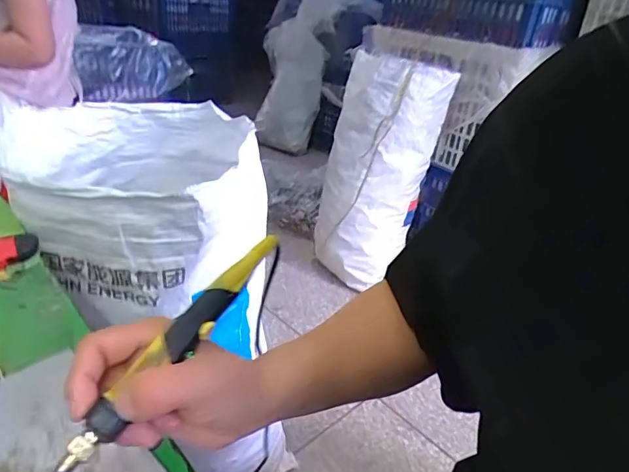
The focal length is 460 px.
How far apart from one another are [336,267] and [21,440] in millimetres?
1352

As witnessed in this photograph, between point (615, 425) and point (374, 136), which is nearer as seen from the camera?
point (615, 425)

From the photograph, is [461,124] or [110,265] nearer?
[110,265]

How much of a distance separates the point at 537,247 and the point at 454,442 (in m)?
1.030

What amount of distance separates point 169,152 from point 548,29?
3.985ft

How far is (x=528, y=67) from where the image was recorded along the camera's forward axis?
142.5 cm

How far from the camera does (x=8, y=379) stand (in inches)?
13.30

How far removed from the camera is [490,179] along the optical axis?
27.3 centimetres

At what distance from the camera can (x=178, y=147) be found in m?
0.830

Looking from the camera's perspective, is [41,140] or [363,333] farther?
[41,140]

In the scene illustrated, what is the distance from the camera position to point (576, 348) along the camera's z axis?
285 mm

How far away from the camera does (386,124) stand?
4.668ft

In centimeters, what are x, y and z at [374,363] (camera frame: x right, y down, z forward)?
(4.8, 10.2, 37.2)

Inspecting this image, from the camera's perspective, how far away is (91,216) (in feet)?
1.679

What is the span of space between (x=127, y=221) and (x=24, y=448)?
0.270 metres

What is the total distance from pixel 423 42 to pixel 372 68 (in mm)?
242

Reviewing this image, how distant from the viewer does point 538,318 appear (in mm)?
290

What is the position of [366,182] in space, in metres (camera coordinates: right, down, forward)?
(0.168, -0.174, 1.500)

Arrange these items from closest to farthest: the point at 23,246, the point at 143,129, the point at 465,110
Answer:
the point at 23,246 < the point at 143,129 < the point at 465,110

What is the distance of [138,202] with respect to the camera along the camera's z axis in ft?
1.653

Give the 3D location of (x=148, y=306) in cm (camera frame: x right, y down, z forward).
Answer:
(-20.2, 8.6, 56.3)

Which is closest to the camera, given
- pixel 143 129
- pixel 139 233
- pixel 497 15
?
pixel 139 233

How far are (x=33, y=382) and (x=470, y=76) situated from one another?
147.0cm
